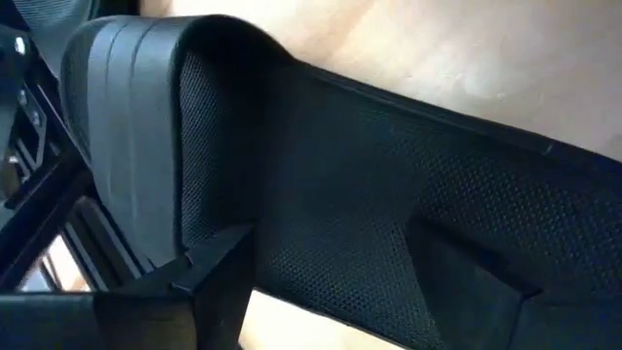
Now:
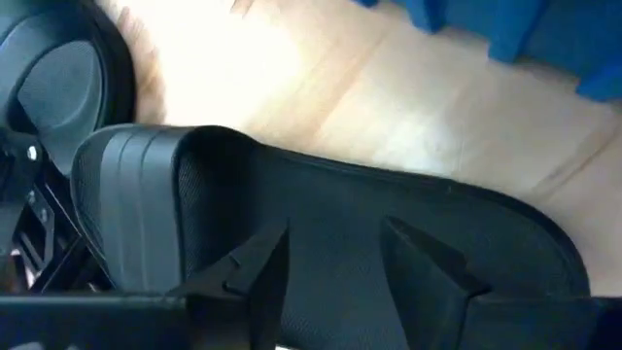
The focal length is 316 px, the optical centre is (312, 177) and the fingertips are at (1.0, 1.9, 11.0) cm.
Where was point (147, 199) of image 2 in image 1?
[138, 108]
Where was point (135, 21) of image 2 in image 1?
out of view
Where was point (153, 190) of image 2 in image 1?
[145, 96]
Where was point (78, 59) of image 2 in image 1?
out of view
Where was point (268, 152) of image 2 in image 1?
[296, 66]
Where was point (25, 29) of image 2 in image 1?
out of view
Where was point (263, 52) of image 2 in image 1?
out of view
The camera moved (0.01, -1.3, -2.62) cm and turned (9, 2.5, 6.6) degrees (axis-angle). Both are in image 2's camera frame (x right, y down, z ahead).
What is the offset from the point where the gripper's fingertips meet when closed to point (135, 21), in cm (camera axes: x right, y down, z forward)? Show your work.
Same point in image 1: out of view, so can't triangulate
Estimated depth ≈ 21.3 cm
Right of the camera ≈ -12.1 cm
Down from the camera ≈ -10.6 cm
From the fingertips = (right, down, depth) - fingertips = (-12.1, -10.6, 21.3) - (1.0, 1.9, 11.0) = (-13.1, -12.5, 10.3) cm
Is that point where the fingertips would close? no
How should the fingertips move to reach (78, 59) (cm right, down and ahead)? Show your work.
Same point in image 1: out of view, so can't triangulate
Estimated depth ≈ 21.3 cm
Right of the camera ≈ -16.0 cm
Down from the camera ≈ -8.0 cm
From the fingertips = (right, down, depth) - fingertips = (-16.0, -8.0, 21.3) - (1.0, 1.9, 11.0) = (-17.0, -9.9, 10.3) cm
Is that point where the fingertips would close? no
